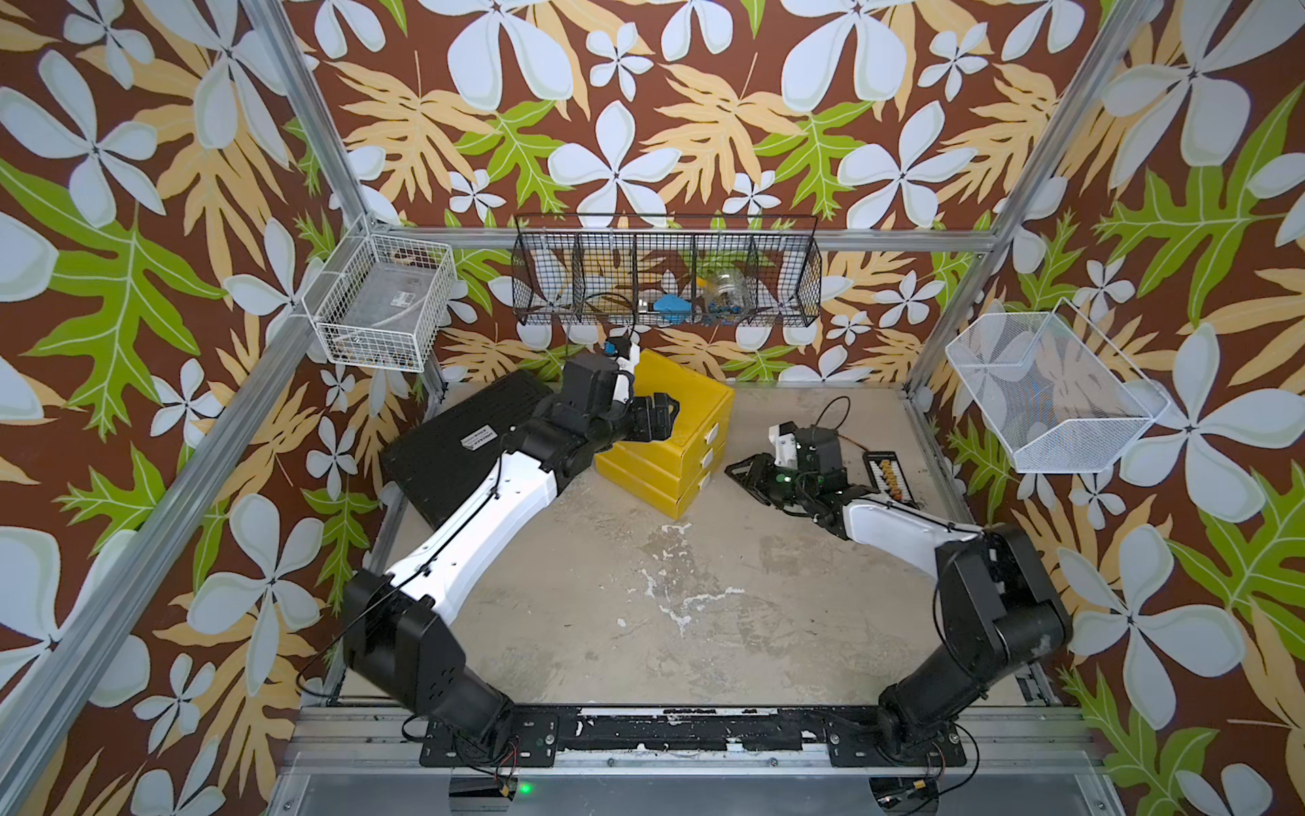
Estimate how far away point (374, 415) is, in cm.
100.9
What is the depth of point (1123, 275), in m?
0.716
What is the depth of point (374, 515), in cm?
101.0
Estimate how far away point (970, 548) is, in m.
0.493
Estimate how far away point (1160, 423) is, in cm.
65.4
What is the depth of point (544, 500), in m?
0.546
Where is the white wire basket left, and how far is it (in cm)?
(380, 302), 87.1 cm
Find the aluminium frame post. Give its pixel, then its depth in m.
(1074, 115), 0.781 m
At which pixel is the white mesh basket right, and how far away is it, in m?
(1060, 398), 0.819 m
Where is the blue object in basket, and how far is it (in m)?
(674, 309), 0.957 m
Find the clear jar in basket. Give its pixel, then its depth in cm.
(728, 297), 99.5 cm
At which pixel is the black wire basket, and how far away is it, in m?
(592, 269), 0.992 m
